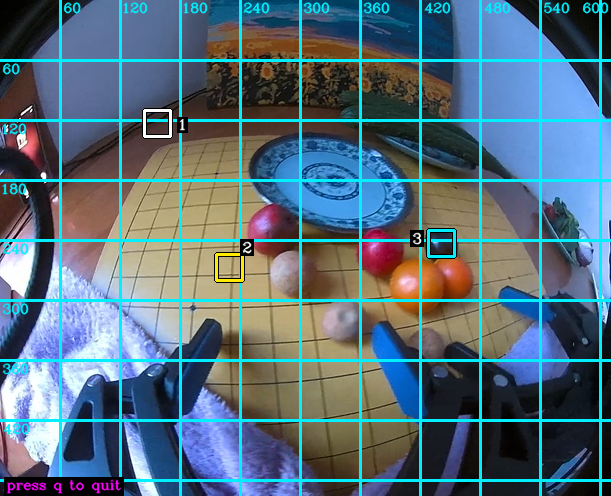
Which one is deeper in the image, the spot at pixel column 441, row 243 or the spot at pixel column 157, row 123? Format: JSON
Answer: {"estimate": "spot at pixel column 157, row 123"}
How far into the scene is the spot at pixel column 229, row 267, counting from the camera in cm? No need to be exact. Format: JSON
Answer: {"estimate_cm": 15}
